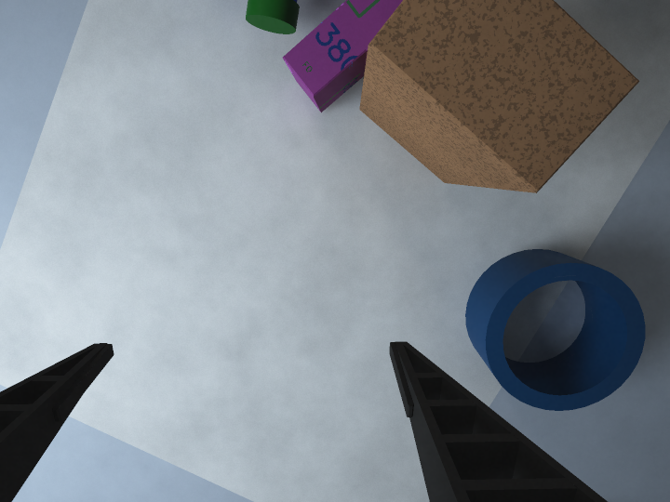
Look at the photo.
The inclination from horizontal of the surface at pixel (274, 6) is 16 degrees.
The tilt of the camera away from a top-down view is 11 degrees.
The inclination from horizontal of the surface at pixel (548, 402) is 0 degrees.
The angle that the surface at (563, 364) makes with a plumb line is 0 degrees.
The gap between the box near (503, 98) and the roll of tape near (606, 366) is 0.07m.
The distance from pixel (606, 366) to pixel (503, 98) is 0.22m.
